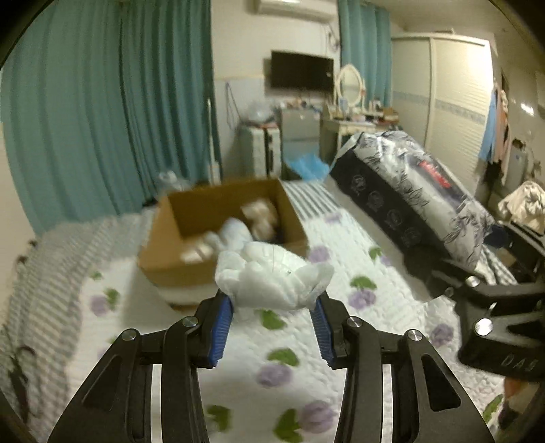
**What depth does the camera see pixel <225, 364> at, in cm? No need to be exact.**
23 centimetres

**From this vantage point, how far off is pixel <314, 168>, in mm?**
1589 millimetres

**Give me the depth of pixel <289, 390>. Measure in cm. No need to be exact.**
20 centimetres

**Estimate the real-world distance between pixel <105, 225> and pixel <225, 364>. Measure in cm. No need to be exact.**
50 centimetres

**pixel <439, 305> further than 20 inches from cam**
nope

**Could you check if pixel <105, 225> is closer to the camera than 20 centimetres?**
nope

